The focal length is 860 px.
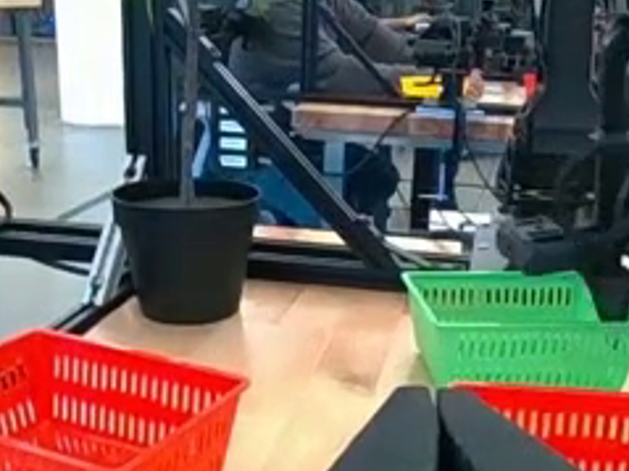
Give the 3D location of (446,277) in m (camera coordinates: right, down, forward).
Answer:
(0.096, 0.031, 0.620)

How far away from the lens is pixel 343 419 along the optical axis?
20.54 inches

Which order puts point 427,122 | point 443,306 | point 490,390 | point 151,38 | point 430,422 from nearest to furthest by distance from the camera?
point 430,422, point 490,390, point 443,306, point 151,38, point 427,122

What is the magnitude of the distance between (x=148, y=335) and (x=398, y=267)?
22.8cm

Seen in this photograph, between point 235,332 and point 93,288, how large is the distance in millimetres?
135

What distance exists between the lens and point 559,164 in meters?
0.71

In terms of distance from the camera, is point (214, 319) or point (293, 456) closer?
point (293, 456)

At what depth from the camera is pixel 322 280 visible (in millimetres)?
768

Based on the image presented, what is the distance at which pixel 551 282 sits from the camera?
0.62 metres

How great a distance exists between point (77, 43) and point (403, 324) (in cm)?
366.5

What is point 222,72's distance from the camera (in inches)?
28.74

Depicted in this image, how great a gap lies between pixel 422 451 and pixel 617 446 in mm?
397

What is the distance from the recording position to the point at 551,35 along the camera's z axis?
0.69m

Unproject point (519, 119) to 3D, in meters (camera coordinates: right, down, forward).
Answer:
(0.173, -0.096, 0.721)

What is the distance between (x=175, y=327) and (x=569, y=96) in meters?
0.36

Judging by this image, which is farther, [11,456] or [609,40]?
[609,40]

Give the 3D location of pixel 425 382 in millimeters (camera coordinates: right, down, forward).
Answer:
(76, 100, 576)

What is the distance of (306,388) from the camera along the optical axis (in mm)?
563

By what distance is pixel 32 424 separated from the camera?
49.4 cm

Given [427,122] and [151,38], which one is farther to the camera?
[427,122]

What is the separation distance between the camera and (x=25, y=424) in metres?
0.49

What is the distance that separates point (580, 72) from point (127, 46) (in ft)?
1.21

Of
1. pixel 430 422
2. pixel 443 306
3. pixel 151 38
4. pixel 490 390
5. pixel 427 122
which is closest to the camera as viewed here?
pixel 430 422
